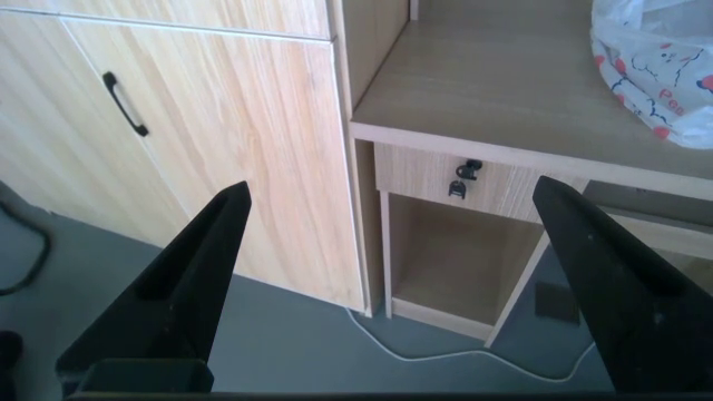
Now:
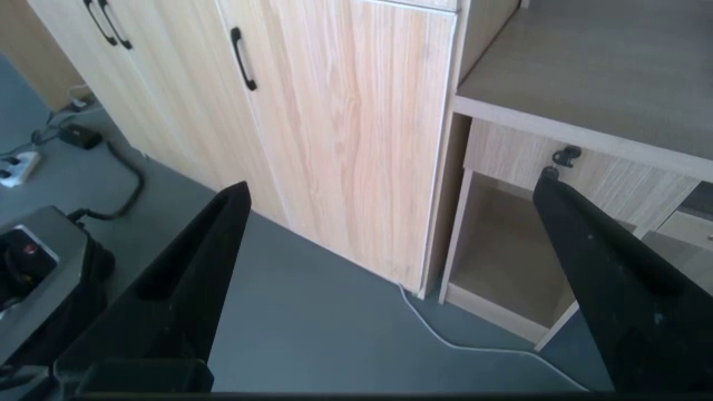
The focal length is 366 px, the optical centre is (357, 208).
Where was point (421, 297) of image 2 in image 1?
[369, 316]
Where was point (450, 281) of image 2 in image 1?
[393, 296]
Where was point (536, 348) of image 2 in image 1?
[486, 345]
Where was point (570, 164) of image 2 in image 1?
[474, 176]
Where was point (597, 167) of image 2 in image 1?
[499, 177]
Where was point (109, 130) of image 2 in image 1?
[2, 188]
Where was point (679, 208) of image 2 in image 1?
hidden
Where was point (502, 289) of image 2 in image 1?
[444, 294]
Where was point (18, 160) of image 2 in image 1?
out of view
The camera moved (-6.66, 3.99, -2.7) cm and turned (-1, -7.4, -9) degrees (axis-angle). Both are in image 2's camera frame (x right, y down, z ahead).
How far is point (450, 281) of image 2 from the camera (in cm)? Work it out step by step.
In image 1: (393, 296)
Lens distortion: small
With the camera's turn undone = (393, 296) rotated by (1, 7.4, 9) degrees = (427, 299)
Shift in x = 427 - 450 = -23 px
Pixels from centre = 427 - 357 = 70 px
Depth = (focal length * move right - pixels from centre * move ahead) / shift = (366 * (-6.66) - 70 * (-2.7)) / (-23) = (-2437.56 - (-189)) / (-23) = -2248.56 / (-23) = 97.8 cm
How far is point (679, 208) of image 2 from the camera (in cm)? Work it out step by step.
In image 1: hidden, so can't triangulate
Depth by eye ~ 50.1 cm
